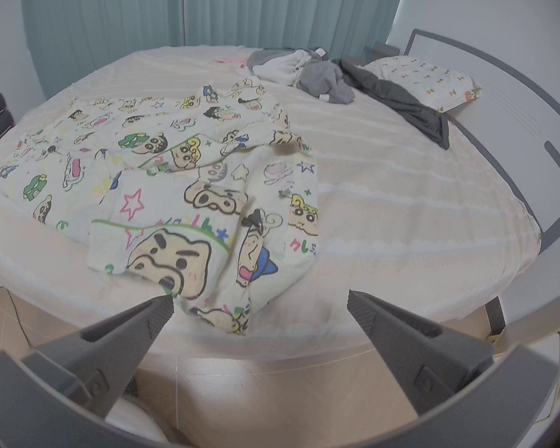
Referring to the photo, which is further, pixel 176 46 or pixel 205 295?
pixel 176 46

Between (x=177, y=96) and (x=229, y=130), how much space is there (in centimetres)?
22.2

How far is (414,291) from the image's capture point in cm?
17.4

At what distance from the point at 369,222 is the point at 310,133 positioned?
0.19m

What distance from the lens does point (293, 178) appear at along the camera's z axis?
21.0cm

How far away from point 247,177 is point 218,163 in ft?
0.17

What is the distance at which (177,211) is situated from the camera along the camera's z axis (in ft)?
0.41

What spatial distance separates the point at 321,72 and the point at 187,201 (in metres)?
0.47

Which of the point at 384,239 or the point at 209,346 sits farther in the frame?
the point at 384,239

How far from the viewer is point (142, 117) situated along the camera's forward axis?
0.816ft

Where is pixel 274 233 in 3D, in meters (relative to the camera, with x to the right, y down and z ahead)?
(-0.005, 0.009, 0.169)

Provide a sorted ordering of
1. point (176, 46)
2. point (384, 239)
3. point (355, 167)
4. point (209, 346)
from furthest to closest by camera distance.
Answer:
point (176, 46), point (355, 167), point (384, 239), point (209, 346)

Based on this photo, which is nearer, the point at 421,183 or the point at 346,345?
the point at 346,345

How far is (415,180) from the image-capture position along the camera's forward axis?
28.1 centimetres

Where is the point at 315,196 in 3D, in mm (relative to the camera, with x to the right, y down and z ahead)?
(40, -30, 206)

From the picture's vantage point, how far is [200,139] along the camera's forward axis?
20.7 cm

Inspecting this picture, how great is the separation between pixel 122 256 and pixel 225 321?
8.8 cm

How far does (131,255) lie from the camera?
108 millimetres

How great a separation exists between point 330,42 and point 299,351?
73.84 inches

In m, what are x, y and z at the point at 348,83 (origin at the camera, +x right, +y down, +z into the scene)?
(0.256, -0.482, 0.533)

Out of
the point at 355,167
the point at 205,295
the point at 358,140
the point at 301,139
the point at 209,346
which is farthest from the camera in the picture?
the point at 358,140

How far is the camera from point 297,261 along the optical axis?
0.529 feet

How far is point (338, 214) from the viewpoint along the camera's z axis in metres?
0.20
